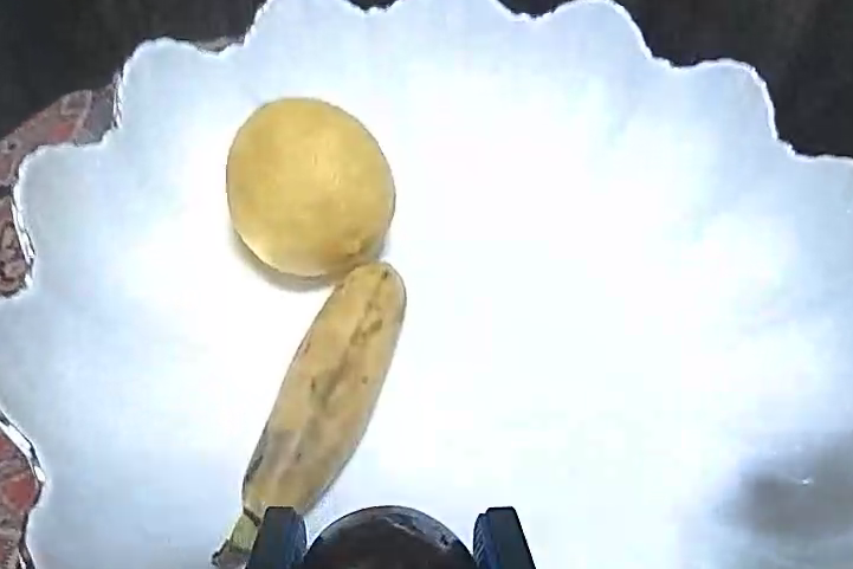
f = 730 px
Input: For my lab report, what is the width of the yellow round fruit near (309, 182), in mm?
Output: 54
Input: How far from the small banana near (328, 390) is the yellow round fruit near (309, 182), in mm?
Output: 66
